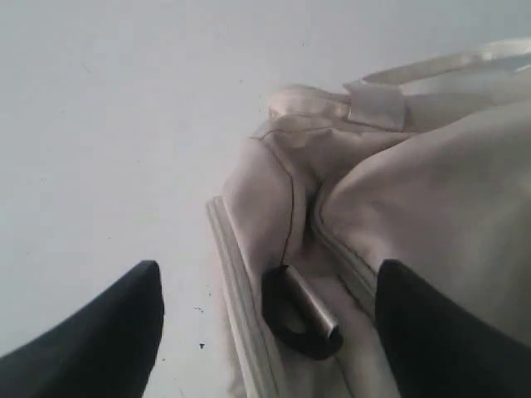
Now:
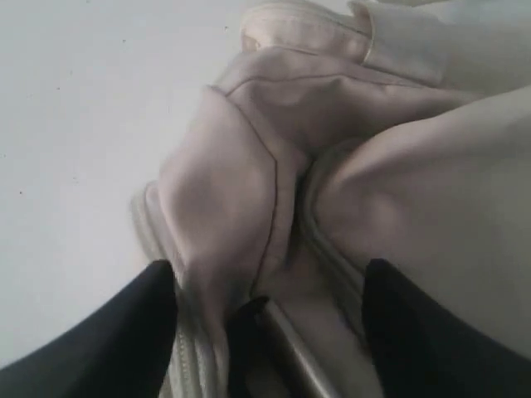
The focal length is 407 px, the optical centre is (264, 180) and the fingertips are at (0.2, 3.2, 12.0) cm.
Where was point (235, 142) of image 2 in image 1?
[266, 166]
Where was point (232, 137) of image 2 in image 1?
[264, 163]
